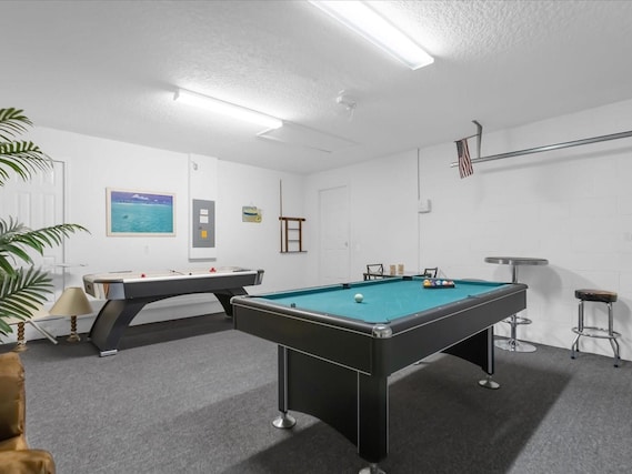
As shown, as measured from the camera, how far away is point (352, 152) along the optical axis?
5576 millimetres

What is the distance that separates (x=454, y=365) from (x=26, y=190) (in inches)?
208

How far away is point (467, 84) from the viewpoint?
3.22 m

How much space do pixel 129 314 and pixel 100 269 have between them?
1.32 m

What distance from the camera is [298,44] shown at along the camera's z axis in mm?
2539

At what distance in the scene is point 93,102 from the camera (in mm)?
3528

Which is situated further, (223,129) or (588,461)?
(223,129)

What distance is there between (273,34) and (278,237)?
4660 millimetres

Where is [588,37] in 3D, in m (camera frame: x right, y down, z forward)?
(1.95, -1.43, 2.48)

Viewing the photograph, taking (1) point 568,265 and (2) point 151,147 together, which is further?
(2) point 151,147

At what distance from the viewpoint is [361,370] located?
1.57m

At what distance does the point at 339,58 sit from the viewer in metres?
2.72

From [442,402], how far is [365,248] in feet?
12.3

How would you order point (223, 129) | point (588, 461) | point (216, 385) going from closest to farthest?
point (588, 461)
point (216, 385)
point (223, 129)

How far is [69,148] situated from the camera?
4459mm

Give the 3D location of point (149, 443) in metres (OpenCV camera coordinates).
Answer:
(-1.00, 1.24, 2.05)

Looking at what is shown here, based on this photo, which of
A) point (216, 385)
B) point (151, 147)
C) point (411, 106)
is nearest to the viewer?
point (216, 385)

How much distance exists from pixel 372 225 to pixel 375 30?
394 cm

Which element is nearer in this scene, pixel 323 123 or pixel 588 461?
pixel 588 461

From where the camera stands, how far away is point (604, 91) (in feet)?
11.2

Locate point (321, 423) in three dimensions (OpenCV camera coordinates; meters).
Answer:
(0.04, 1.25, 2.30)

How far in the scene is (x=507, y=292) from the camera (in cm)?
268

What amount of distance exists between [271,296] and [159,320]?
11.8 feet
